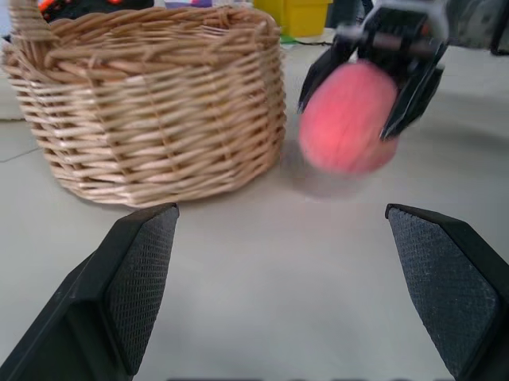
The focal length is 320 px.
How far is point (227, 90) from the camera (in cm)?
18.9
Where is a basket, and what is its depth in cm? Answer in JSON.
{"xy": [150, 95], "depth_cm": 17.3}
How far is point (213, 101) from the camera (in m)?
0.186
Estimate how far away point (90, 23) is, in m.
0.275
